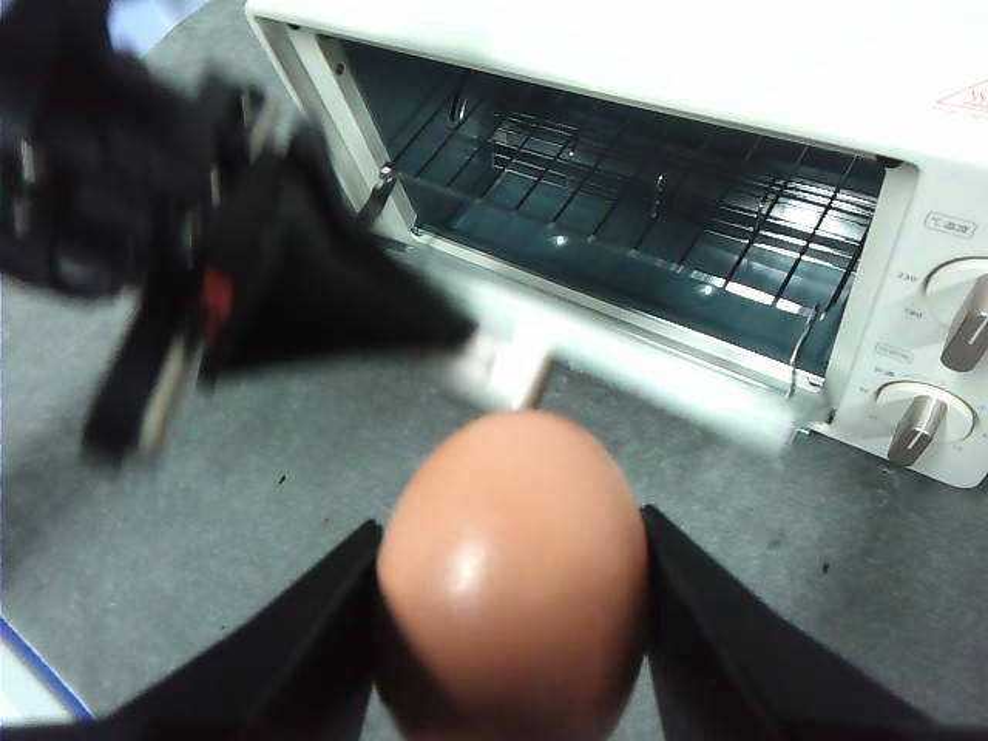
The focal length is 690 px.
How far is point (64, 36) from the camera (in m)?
0.175
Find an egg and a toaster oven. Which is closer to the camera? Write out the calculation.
Egg: pixel (513, 559), depth ≈ 8.7 cm
Toaster oven: pixel (684, 235), depth ≈ 42.5 cm
Comparison: 8.7 < 42.5
Closer: egg
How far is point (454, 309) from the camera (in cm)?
22.8
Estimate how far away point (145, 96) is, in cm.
18.9
